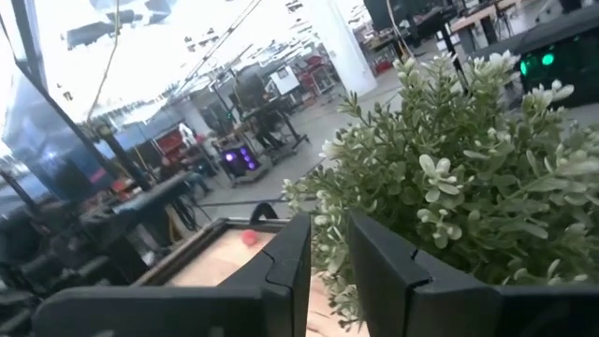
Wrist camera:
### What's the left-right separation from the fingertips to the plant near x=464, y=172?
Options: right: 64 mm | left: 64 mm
right: 64 mm

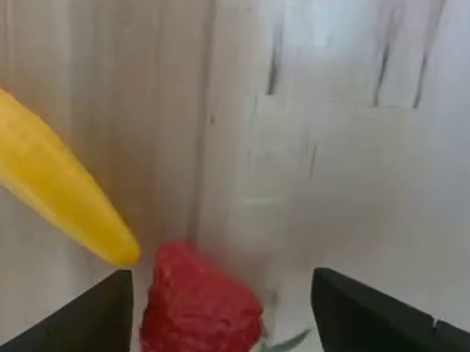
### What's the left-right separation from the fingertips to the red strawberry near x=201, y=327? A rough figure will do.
left: 6 mm

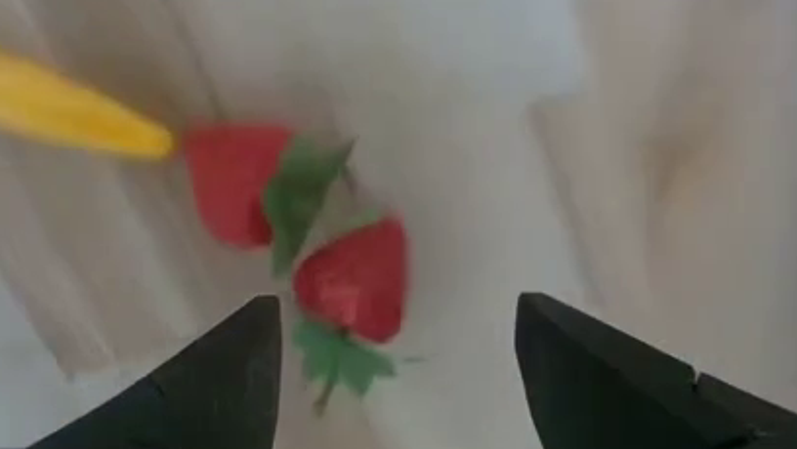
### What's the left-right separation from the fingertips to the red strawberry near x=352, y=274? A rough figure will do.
left: 7 mm

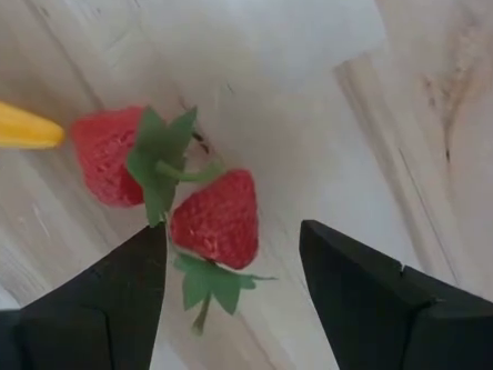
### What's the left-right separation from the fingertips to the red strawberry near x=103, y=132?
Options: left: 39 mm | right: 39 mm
left: 39 mm

